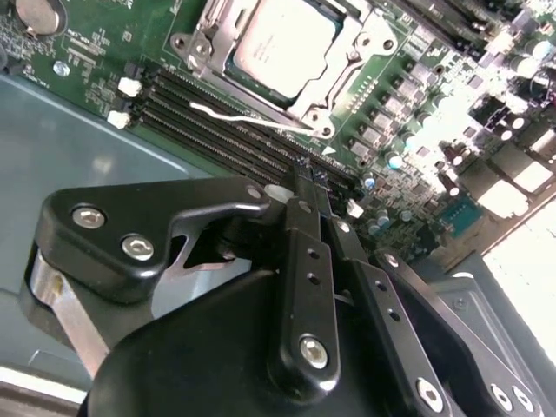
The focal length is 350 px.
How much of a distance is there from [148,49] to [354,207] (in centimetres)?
14.7

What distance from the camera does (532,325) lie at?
16.5cm

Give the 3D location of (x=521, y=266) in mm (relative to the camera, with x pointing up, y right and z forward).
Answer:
(-32, 133, 184)

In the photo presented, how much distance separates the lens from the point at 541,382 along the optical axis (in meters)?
0.152

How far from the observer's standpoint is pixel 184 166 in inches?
8.49

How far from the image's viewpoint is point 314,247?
96mm

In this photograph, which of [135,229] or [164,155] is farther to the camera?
[164,155]

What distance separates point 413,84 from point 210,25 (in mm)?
110

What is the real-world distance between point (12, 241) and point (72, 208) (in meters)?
0.269

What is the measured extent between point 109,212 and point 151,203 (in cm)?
1.1

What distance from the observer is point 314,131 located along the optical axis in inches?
7.95

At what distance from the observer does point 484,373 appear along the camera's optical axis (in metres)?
0.080

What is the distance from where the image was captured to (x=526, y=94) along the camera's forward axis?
18.5 cm

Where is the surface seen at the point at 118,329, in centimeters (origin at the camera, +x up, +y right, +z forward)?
(-2.4, -3.0, 6.6)

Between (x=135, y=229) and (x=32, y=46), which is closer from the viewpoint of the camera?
(x=135, y=229)

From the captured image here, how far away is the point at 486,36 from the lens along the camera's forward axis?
0.533 feet

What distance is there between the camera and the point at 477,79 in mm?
186

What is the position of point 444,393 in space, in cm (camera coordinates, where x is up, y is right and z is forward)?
(-3.6, 3.3, 6.6)

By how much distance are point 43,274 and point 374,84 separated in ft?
0.578

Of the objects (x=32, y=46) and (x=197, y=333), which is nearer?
(x=197, y=333)

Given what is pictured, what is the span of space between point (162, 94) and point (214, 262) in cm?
12.7

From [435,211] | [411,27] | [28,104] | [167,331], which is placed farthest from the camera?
[435,211]

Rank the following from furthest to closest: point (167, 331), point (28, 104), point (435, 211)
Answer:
1. point (435, 211)
2. point (28, 104)
3. point (167, 331)
